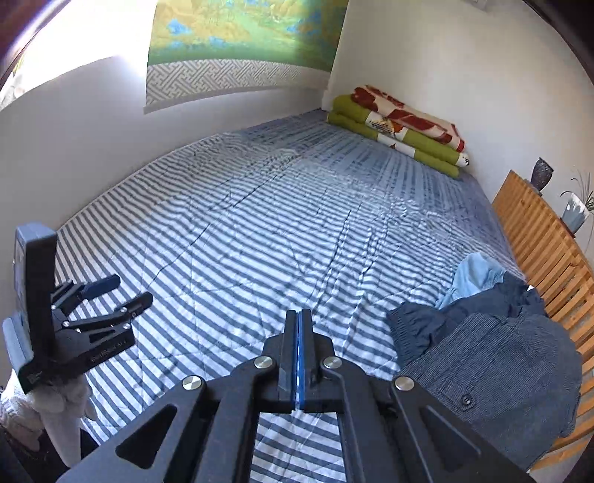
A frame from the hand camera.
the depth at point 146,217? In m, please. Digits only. 0.457
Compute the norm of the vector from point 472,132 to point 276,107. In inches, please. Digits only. 55.0
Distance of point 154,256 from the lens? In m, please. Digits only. 0.392
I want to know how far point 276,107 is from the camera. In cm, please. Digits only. 109.5
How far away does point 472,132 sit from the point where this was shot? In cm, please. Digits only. 111.7
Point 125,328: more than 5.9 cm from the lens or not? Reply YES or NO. YES
